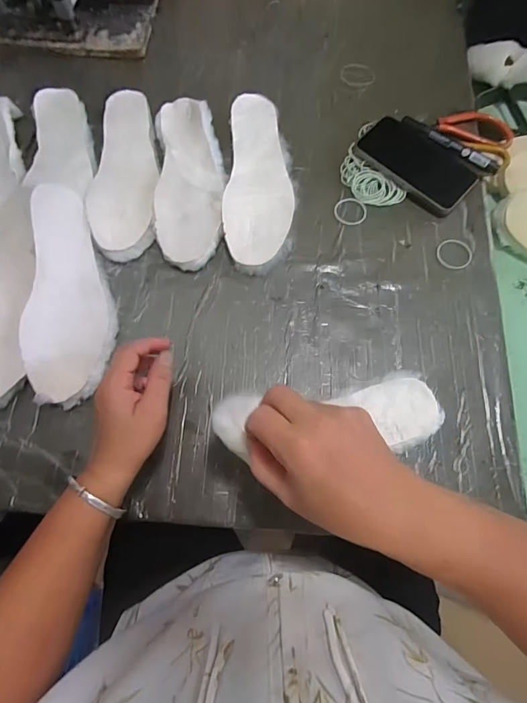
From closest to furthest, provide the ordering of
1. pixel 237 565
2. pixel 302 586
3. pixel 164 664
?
pixel 164 664 → pixel 302 586 → pixel 237 565

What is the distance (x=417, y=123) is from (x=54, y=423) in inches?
23.90

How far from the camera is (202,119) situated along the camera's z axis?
54.5 cm

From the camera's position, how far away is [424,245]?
49.4 centimetres

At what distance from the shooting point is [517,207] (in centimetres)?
56.2

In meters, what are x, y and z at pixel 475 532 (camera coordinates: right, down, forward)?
(0.129, 0.110, 0.235)

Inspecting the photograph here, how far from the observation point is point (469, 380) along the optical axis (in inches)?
17.19

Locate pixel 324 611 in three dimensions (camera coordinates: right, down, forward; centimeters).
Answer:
(4.4, 18.4, 27.4)

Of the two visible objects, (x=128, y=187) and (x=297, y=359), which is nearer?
(x=297, y=359)

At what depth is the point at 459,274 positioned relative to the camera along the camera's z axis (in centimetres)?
48.0

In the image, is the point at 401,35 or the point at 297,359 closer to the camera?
the point at 297,359

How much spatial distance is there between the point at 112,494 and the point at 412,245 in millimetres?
443

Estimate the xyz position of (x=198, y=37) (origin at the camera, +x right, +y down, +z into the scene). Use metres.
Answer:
(-0.103, -0.502, 0.618)

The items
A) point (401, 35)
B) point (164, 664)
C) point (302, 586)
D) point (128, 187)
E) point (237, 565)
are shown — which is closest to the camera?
point (164, 664)

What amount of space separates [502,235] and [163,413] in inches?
19.87

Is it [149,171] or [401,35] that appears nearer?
[149,171]

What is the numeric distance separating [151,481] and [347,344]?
0.881 ft

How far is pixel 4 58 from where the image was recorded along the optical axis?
61.1 centimetres

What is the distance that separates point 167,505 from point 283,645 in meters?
0.195

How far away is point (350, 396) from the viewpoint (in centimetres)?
42.1

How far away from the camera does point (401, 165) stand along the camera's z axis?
508 mm

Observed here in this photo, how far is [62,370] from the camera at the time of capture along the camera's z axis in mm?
426

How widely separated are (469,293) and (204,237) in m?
0.338
